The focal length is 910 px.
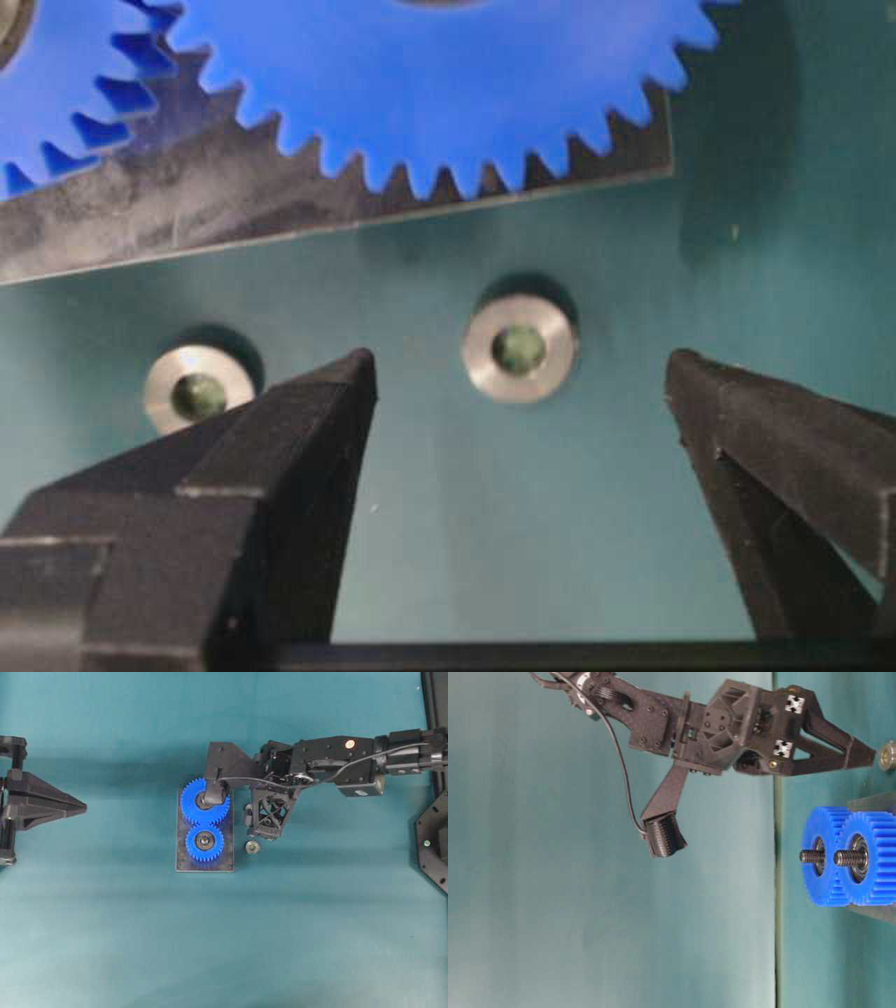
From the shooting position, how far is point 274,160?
0.553 ft

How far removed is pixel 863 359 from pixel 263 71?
0.150 meters

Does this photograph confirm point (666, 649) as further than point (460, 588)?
No

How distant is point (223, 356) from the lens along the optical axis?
20.1 cm

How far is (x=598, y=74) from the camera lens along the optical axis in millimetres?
124

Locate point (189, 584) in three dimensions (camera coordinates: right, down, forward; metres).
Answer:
(-0.021, 0.019, 0.075)

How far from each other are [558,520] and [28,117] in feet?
0.478

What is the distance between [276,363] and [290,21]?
9.8 centimetres

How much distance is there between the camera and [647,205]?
195 millimetres

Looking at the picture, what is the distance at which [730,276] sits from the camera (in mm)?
199

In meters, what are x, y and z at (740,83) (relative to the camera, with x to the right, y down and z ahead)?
(0.061, -0.055, 0.187)

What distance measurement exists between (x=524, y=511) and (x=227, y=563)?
0.480ft

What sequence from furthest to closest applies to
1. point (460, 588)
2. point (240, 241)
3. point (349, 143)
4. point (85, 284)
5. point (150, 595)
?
point (460, 588) > point (85, 284) > point (240, 241) > point (349, 143) > point (150, 595)

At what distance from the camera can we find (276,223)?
17.2cm

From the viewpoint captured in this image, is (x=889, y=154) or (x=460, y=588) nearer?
(x=889, y=154)

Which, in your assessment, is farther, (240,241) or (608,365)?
(608,365)

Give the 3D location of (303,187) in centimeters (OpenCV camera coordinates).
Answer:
(-2.6, -3.0, 17.0)

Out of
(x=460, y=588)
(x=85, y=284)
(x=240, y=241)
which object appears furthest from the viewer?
(x=460, y=588)

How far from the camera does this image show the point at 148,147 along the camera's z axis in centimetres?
16.8

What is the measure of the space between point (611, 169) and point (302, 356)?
0.080m

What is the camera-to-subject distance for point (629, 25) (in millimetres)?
122

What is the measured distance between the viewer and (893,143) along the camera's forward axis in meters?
0.190

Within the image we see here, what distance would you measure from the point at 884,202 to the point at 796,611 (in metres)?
0.109
